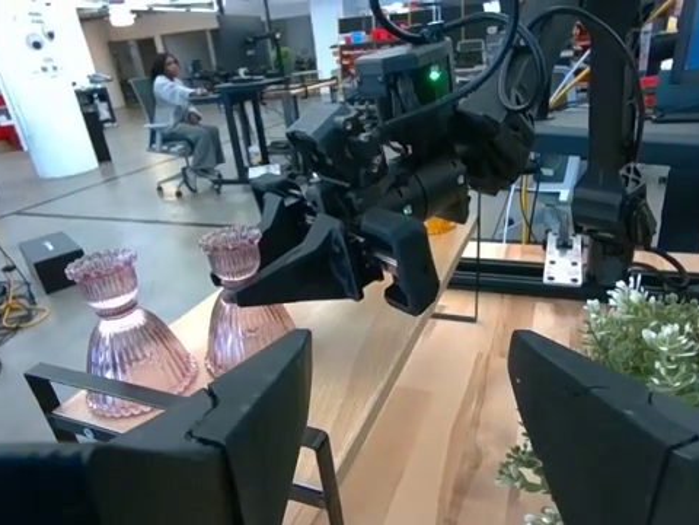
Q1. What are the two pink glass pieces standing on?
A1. They are standing on a light wooden shelf with a black metal frame.

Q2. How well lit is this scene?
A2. Brightly lit indoors

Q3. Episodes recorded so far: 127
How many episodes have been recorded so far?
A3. 127 episodes

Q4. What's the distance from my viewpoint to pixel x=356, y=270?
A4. Around 1.0 feet.

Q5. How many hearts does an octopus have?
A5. Three

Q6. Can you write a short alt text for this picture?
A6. A black robot arm reaches toward pink ribbed glassware on a wooden shelf in a large workspace.

